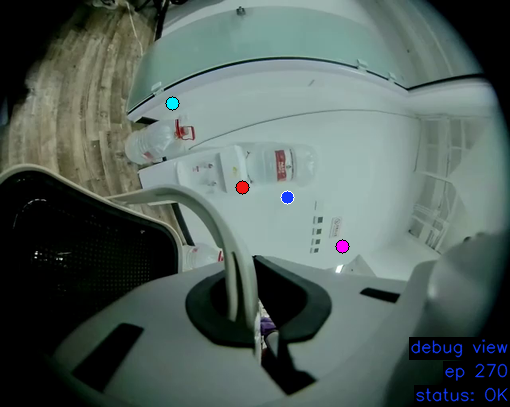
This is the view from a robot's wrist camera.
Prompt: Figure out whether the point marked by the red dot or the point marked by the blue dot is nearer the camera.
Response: point marked by the red dot

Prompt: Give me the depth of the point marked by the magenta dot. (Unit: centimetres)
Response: 114.6

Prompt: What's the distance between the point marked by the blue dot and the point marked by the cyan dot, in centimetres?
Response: 113.8

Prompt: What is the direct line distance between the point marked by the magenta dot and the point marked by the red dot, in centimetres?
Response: 132.8

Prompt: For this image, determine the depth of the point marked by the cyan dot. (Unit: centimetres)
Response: 60.2

